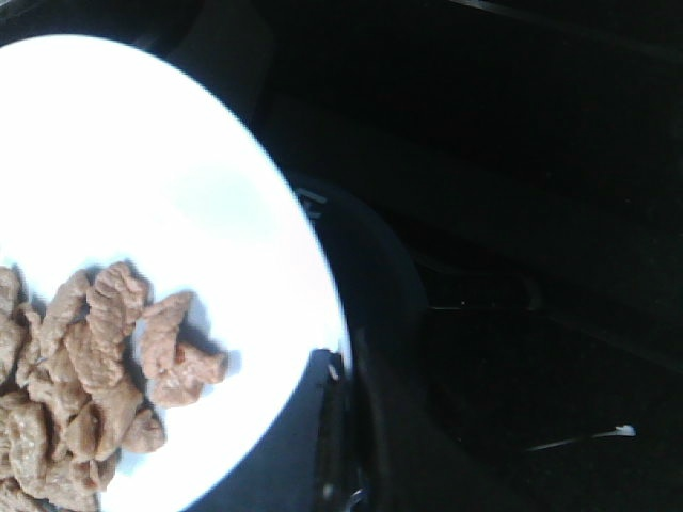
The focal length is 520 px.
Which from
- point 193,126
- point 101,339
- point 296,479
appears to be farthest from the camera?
point 101,339

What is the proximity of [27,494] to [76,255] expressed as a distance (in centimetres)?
8.0

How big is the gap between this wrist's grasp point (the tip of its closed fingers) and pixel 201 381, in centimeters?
5.7

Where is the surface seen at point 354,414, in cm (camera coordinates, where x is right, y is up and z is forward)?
(0.2, -3.0, 9.4)

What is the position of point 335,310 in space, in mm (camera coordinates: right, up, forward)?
(-2, -14, 107)

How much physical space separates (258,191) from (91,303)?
2.74 inches

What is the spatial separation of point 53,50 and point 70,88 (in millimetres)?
11

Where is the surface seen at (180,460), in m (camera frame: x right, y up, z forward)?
(-0.050, -0.065, 0.158)

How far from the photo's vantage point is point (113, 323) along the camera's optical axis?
0.160m

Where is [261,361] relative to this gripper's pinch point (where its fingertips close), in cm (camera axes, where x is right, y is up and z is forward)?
(-2.4, -0.1, 2.9)

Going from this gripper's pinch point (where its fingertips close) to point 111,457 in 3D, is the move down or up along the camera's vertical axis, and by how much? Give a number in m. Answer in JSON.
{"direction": "down", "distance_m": 0.035}

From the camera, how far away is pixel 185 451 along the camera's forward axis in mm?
158

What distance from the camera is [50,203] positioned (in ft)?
0.562

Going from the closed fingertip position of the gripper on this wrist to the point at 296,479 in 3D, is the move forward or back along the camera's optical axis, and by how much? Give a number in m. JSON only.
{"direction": "back", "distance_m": 0.049}

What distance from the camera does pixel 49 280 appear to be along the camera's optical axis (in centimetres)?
17.7

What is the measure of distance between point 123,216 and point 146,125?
0.119 ft

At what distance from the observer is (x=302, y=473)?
0.228 ft

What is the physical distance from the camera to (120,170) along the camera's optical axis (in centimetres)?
15.7

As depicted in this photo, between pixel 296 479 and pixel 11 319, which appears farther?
pixel 11 319

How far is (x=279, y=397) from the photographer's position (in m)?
0.144

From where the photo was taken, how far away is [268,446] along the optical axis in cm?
7.7

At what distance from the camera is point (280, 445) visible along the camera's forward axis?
0.252 feet

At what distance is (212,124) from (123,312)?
2.76 inches

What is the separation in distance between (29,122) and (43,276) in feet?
0.172

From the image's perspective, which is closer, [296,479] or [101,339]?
[296,479]

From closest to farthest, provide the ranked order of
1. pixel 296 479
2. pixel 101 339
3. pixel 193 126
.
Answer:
1. pixel 296 479
2. pixel 193 126
3. pixel 101 339

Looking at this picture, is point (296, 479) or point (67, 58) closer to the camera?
point (296, 479)
